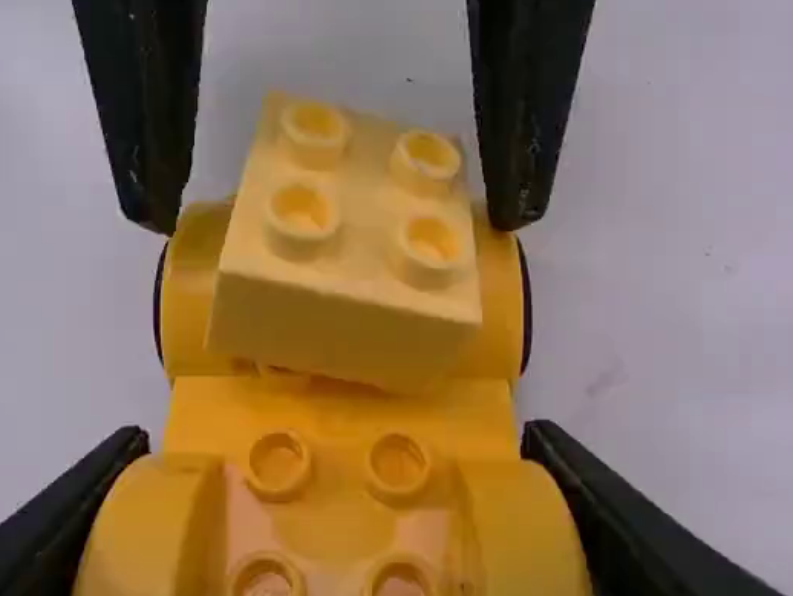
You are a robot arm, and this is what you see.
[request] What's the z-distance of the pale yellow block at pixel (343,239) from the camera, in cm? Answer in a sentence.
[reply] Seen from the camera, the pale yellow block at pixel (343,239) lies at a depth of 7.8 cm.
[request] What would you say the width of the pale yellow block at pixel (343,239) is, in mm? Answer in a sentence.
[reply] Width-wise, the pale yellow block at pixel (343,239) comes in at 33 mm.
